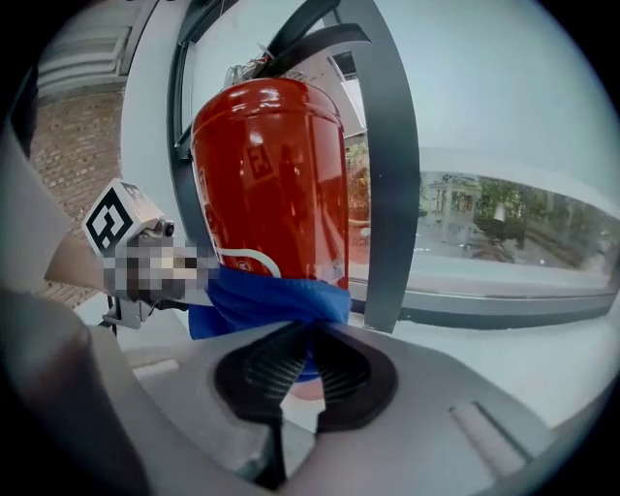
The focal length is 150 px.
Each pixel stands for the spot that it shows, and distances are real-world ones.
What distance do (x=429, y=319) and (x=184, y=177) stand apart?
1.16m

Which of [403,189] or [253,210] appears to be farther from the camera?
[403,189]

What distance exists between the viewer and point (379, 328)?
31.5 centimetres

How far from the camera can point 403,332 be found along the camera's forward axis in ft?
0.97

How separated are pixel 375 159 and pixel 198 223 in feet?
2.92

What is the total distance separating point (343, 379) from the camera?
69 mm

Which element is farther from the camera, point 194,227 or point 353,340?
point 194,227

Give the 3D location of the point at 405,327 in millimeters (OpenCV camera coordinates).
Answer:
(238, 203, 305)

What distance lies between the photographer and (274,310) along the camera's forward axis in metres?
0.10

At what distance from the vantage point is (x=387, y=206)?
212mm

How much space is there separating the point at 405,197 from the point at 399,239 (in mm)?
70

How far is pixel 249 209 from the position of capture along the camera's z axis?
9.3cm

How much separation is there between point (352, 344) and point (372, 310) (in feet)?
0.90

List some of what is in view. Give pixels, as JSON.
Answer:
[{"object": "dark window frame post", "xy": [387, 193]}]

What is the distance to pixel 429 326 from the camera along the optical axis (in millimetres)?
284

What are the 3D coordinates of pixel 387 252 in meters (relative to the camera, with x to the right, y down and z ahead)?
(0.135, 0.008, 0.240)

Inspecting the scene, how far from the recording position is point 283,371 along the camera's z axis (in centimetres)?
7.7

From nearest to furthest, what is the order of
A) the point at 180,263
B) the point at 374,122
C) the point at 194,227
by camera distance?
the point at 180,263, the point at 374,122, the point at 194,227
